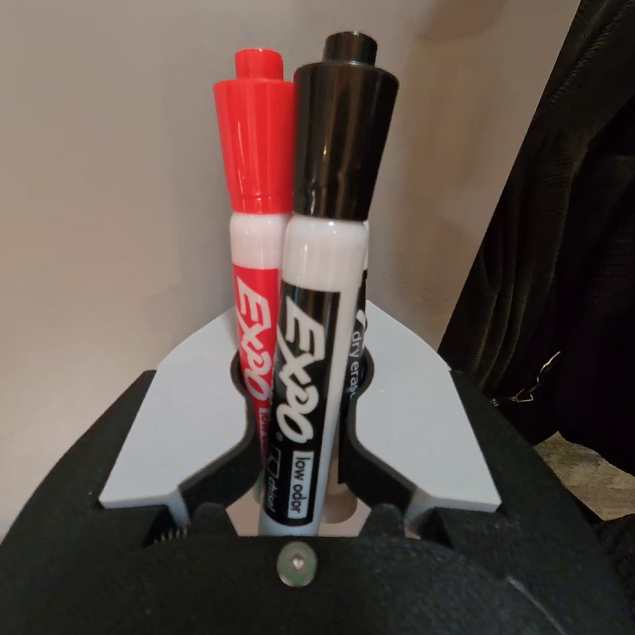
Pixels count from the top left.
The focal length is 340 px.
**More than 1.1 in between the camera and the point at 270,135? Answer yes or no.**
yes

**camera to the point at 414,318 distance pls**
6.7 in

**what is distance of the point at 553,99 to the camera**
8.9 in

**Need to know how much deeper the point at 115,63 is than the point at 226,429.**
1.4 in

**Check whether the distance from the camera to the point at 453,285 is below 4 in. Answer yes or no.**
no

**What's the camera depth reading for the point at 358,222?**
2.6 in

**Estimate the real-world distance between the point at 553,99 and the point at 414,318.**
7.0 in

**What distance separates the point at 358,222 from the point at 226,429?**
2.1 in

